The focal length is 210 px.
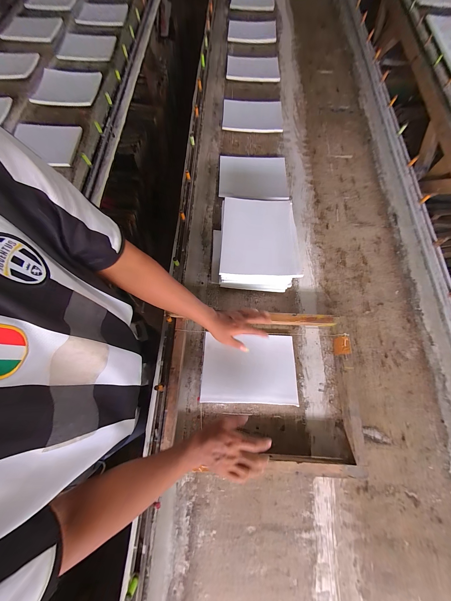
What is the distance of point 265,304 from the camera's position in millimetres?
698

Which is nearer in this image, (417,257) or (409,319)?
(409,319)

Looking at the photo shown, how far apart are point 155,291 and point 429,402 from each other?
0.795 meters

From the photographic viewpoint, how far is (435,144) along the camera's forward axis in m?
1.072

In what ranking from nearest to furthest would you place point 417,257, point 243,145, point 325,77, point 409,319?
point 409,319
point 417,257
point 243,145
point 325,77

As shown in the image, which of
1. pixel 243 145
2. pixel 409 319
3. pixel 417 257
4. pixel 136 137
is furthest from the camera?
pixel 136 137

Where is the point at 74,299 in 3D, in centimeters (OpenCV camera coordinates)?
(-21.2, -0.1, 29.7)

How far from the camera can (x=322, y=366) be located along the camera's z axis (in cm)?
63.1

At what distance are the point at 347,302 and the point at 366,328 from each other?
0.098m

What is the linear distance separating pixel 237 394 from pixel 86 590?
3.456 ft

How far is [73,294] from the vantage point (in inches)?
11.64

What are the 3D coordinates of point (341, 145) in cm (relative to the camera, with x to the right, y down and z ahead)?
(48.9, -65.3, 89.2)

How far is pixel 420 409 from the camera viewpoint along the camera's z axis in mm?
584

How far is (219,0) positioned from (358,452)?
2.463m

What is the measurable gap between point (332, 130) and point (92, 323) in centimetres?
118.0

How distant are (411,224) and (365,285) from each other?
0.323 m

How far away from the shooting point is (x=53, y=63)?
97.2 cm

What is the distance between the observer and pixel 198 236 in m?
0.771

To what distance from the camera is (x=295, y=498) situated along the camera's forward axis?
0.522 m

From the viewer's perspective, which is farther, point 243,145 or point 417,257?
point 243,145

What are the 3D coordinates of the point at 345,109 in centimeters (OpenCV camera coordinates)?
(54.8, -87.2, 96.6)

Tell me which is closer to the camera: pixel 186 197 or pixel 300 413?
pixel 300 413

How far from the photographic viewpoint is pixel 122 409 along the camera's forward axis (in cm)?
39.7
